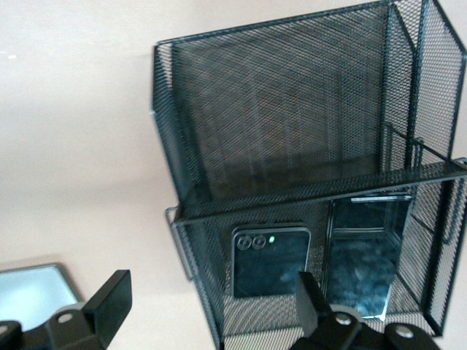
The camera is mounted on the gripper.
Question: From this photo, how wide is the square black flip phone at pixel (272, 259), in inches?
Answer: 2.8 inches

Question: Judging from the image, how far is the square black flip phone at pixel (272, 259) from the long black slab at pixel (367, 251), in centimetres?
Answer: 9.1 centimetres

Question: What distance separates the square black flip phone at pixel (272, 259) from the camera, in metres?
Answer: 0.266 metres

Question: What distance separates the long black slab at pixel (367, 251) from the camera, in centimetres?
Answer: 26.8 centimetres

